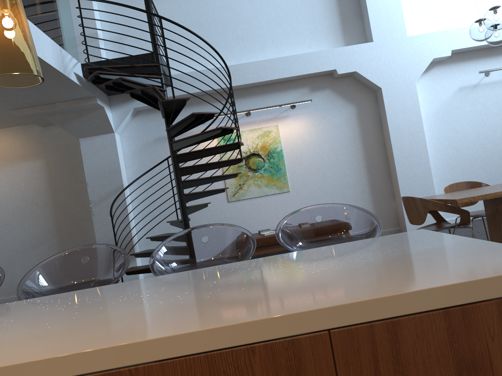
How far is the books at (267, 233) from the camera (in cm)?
698.6
